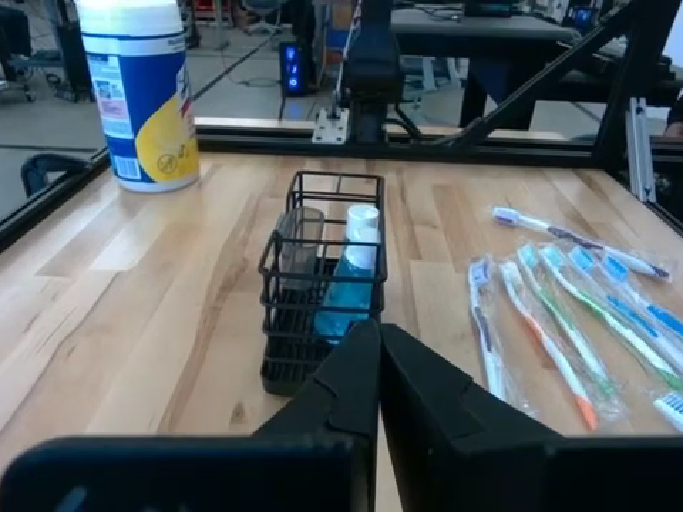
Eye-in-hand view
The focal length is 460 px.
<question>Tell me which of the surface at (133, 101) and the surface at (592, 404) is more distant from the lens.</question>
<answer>The surface at (133, 101).</answer>
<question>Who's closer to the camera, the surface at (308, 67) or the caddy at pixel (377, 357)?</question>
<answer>The caddy at pixel (377, 357).</answer>
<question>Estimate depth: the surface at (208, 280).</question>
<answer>424 mm.</answer>
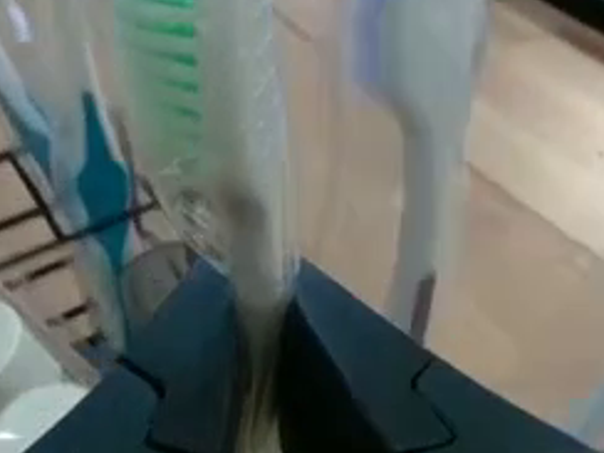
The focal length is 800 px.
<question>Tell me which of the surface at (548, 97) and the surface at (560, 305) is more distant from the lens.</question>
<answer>The surface at (548, 97).</answer>
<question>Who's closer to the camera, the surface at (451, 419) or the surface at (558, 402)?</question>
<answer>The surface at (451, 419).</answer>
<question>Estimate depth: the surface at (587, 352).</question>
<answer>291 mm.</answer>
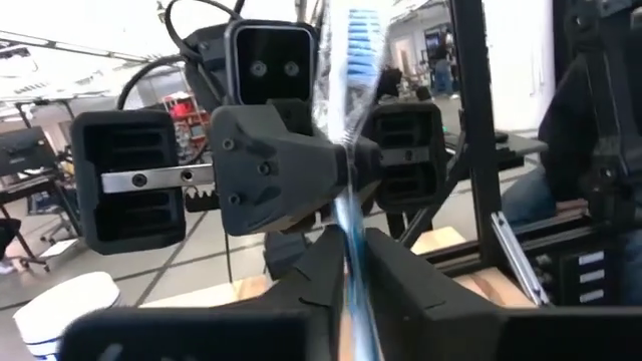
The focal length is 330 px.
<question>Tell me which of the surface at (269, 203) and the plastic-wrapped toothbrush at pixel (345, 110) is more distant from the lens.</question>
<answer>The surface at (269, 203).</answer>
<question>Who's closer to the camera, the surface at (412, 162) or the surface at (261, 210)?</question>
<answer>The surface at (261, 210).</answer>
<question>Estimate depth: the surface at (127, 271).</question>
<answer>2845 mm.</answer>
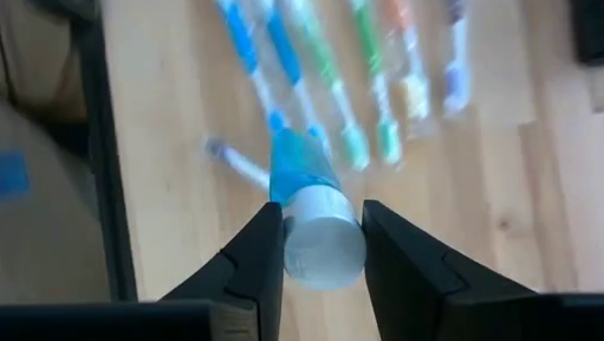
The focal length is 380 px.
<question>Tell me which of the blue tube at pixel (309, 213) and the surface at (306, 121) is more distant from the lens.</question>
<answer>The surface at (306, 121).</answer>
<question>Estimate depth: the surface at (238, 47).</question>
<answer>285 mm.</answer>
